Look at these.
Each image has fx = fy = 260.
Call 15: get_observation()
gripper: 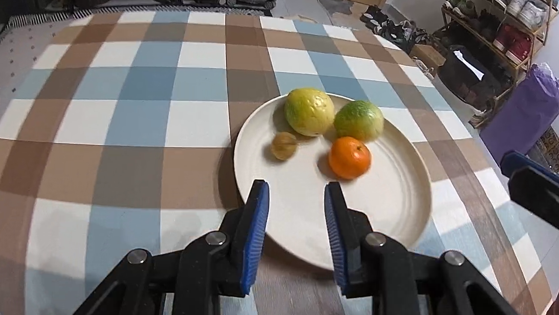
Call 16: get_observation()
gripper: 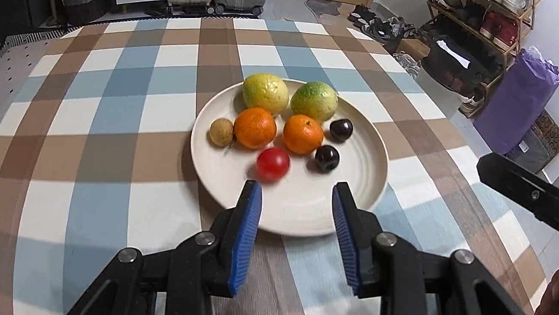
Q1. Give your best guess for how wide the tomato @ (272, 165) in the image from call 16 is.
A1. 33mm

